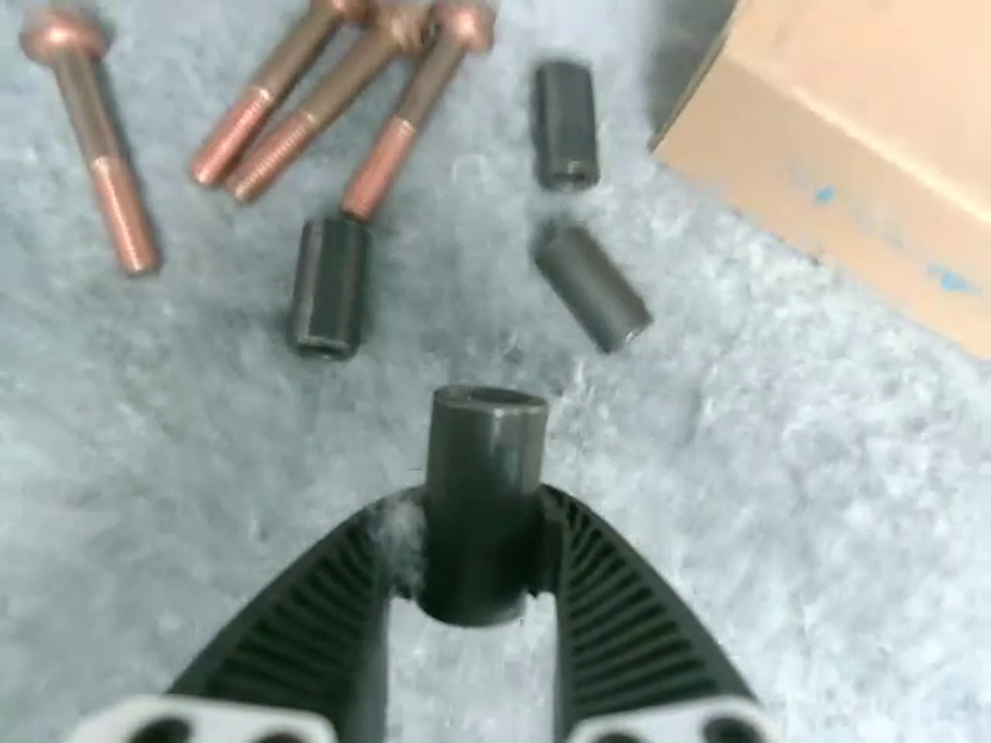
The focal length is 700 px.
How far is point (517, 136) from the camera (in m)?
0.210
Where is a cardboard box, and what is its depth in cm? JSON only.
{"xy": [867, 140], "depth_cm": 16.8}
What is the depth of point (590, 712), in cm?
8.0
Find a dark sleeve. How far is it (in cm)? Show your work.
Position in the image: (483, 441)
Edge pixels: (427, 503), (541, 511)
Size in the image = √((541 − 427)² + (511 − 503)²) = 114 px
Real size ≈ 1.9 cm
Depth = focal length × real size ÷ size in the image = 700 × 1.9 ÷ 114 = 11.7 cm
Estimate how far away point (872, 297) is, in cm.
21.7
